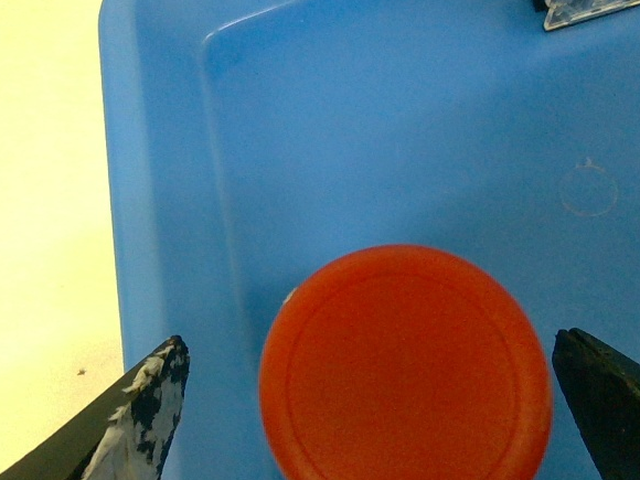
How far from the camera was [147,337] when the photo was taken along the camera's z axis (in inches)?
4.35

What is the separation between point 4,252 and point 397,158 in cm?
14.5

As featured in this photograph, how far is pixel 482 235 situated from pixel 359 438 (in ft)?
0.29

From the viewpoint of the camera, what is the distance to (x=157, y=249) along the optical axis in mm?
120

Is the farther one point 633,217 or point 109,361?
point 109,361

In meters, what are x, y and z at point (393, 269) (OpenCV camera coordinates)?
(0.010, 0.004, 0.062)

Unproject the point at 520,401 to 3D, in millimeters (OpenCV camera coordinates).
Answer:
(26, 21, 56)

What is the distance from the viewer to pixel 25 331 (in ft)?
0.50

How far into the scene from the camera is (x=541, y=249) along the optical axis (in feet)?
0.41

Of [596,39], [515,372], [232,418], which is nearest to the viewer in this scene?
[515,372]

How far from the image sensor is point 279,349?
0.208 ft

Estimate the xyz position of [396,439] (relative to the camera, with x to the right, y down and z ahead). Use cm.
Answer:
(1.1, 2.8, 6.2)

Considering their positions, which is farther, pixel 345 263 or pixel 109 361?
pixel 109 361

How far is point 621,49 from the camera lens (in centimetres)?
13.7

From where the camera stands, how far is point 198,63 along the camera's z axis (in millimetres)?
169

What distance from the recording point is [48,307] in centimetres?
15.4

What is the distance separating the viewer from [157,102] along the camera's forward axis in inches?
5.59

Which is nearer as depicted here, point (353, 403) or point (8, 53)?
point (353, 403)

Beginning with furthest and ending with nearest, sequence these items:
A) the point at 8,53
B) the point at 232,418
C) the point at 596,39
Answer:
the point at 8,53 > the point at 596,39 > the point at 232,418

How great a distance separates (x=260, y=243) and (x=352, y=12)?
9.2 cm

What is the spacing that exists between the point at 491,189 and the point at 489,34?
0.184 ft

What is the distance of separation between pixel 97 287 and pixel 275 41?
0.355ft

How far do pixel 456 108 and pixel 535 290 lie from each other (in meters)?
0.06
